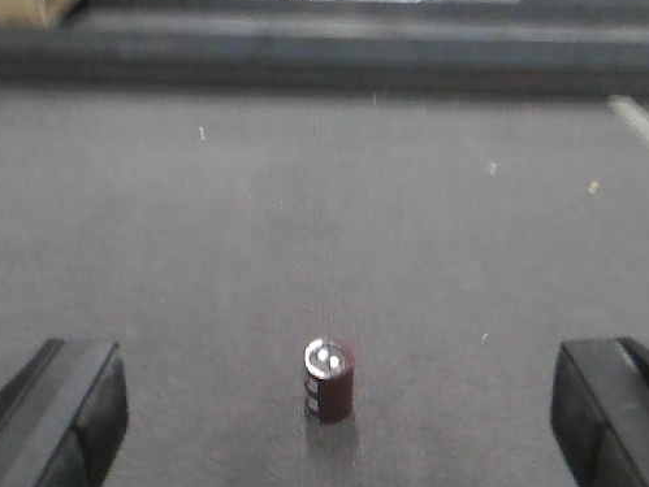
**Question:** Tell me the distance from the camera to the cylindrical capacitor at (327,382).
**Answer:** 390 mm.

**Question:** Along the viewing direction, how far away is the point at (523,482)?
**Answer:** 387 mm.

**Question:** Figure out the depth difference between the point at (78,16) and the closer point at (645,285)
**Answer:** 464 mm.

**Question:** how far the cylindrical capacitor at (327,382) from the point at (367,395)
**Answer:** 54 mm.

